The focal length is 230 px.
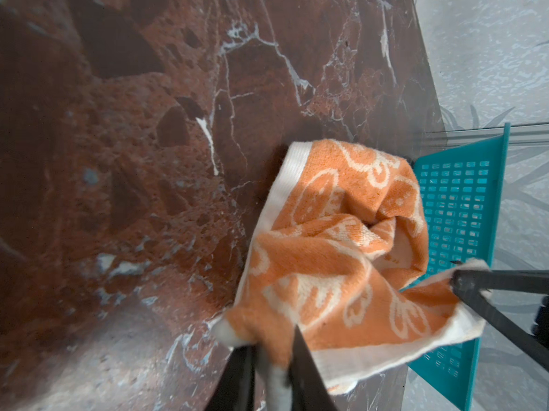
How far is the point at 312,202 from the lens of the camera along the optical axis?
16.1 cm

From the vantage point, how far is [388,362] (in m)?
0.131

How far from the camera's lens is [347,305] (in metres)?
0.131

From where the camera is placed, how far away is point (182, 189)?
0.356 feet

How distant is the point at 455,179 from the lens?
1.066ft

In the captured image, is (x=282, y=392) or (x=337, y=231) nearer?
(x=282, y=392)

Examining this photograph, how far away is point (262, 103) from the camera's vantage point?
0.138 metres

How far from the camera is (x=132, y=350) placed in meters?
0.100

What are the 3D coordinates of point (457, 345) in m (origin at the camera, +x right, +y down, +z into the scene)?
(0.219, 0.157, 0.287)

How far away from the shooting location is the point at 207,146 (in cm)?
11.6

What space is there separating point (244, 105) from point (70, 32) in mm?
73

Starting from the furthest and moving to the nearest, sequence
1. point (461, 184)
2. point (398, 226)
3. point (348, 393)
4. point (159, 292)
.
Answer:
point (461, 184) → point (348, 393) → point (398, 226) → point (159, 292)

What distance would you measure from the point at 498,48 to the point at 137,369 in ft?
1.953

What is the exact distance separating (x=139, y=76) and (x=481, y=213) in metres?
0.373

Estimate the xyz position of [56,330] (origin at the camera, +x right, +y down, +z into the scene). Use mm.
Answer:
(-76, 41, 81)

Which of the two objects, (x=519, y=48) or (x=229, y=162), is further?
(x=519, y=48)

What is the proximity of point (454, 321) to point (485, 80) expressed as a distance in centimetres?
49.2

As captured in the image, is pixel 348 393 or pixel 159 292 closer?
pixel 159 292

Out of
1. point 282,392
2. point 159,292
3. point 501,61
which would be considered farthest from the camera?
point 501,61

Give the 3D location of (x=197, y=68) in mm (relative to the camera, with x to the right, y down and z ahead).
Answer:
(-35, -59, 107)

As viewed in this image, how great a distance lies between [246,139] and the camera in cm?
13.2

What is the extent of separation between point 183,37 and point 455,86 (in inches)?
22.66

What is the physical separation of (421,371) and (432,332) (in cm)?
21.9
